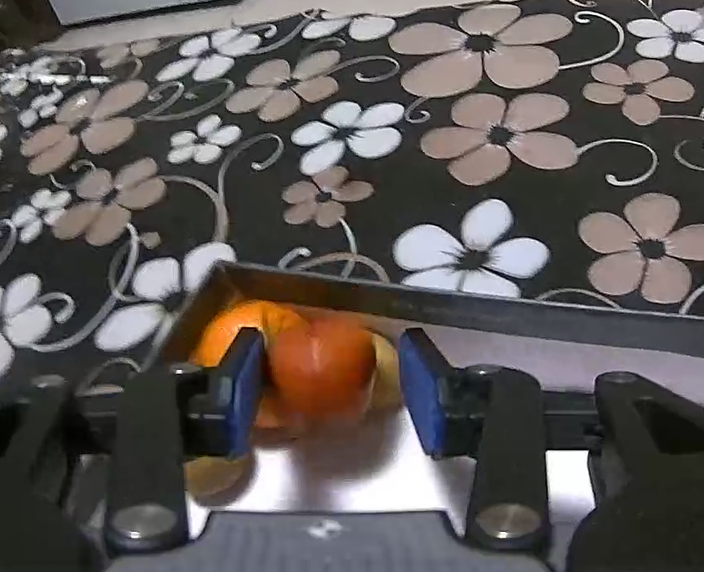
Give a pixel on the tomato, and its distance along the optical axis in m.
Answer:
(323, 368), 0.135 m

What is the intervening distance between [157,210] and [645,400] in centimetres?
26.8

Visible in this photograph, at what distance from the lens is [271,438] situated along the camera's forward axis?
200mm

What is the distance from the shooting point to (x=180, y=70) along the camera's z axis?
404 mm

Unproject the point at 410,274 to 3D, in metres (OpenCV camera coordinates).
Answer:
(0.022, -0.004, 0.236)

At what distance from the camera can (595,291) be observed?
20.7 centimetres

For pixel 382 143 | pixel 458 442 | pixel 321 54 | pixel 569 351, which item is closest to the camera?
pixel 458 442

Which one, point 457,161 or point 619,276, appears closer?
point 619,276

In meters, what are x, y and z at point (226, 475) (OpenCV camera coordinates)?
(-0.038, 0.060, 0.184)

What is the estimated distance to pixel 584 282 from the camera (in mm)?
210

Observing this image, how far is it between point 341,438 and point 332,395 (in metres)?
0.06

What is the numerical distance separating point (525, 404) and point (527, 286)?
5.42 inches

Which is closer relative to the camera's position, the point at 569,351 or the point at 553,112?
the point at 569,351

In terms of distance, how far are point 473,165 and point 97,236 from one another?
0.629 ft

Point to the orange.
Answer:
(225, 329)

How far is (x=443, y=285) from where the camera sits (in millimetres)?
228

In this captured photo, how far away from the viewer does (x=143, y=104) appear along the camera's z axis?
384mm

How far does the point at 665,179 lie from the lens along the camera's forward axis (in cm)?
22.7

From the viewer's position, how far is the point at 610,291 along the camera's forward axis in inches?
8.05
